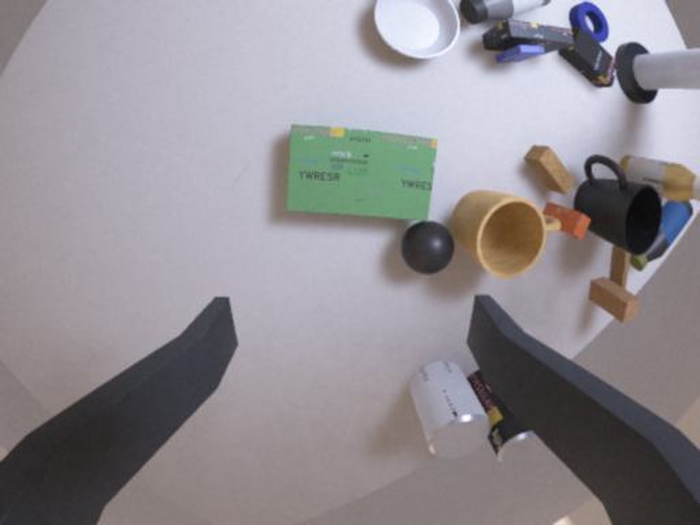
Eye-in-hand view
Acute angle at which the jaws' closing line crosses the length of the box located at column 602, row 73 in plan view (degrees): 24
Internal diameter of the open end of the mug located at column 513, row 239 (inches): 2.7
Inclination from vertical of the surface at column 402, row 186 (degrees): 90
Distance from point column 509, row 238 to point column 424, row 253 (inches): 4.4
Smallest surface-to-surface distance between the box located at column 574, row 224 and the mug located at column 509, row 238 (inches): 0.4
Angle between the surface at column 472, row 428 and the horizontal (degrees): 0
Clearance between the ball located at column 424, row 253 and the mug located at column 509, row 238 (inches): 0.3
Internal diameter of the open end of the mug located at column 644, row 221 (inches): 3.0
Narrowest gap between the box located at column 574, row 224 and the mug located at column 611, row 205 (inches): 0.9
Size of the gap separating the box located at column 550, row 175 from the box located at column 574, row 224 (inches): 0.5
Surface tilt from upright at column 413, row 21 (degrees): 90
